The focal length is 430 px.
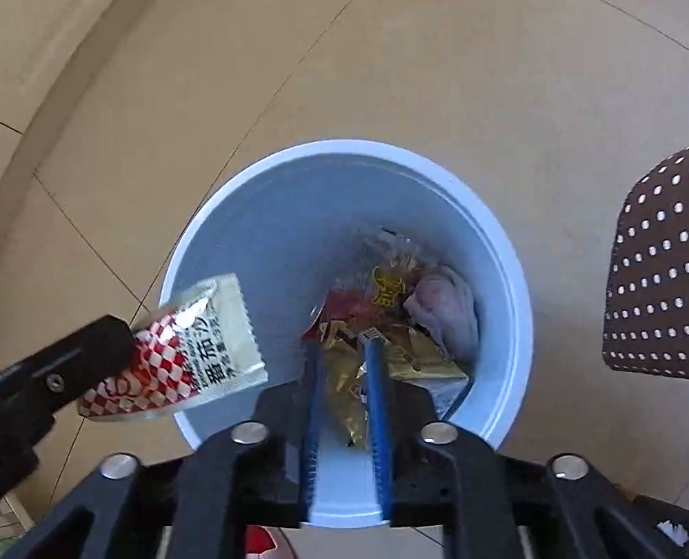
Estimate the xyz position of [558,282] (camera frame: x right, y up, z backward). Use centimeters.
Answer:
(24.6, -0.8, -44.9)

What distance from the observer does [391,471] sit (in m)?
0.07

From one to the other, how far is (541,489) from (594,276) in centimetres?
45.2

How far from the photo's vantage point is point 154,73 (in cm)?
65.6

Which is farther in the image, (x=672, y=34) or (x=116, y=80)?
(x=116, y=80)

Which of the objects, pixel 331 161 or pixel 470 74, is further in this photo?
pixel 470 74

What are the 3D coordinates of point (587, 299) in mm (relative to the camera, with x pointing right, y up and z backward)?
(281, -28, -437)

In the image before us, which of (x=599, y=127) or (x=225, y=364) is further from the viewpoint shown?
(x=599, y=127)

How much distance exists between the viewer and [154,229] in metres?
0.60

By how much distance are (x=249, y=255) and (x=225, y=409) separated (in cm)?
12.1

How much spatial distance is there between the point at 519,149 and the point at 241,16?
0.51 meters

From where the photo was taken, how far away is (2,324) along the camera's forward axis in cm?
70.7

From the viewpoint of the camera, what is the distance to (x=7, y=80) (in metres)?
0.55

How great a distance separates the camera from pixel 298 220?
1.059 ft

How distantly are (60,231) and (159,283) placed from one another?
0.29m

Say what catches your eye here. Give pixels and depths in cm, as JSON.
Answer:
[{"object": "red-and-white checkered ketchup packet", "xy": [196, 351], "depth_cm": 13.3}, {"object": "light blue trash bin", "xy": [231, 220], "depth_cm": 28.4}]

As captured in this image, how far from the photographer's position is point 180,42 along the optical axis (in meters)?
0.65

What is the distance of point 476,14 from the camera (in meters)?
0.51
